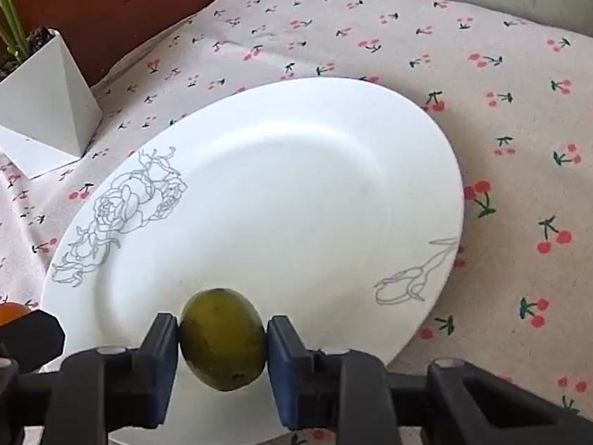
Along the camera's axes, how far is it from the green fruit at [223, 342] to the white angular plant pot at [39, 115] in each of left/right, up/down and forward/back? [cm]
12.9 left, 9.8 up, 22.2 forward

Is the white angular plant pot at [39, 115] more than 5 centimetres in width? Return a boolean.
True

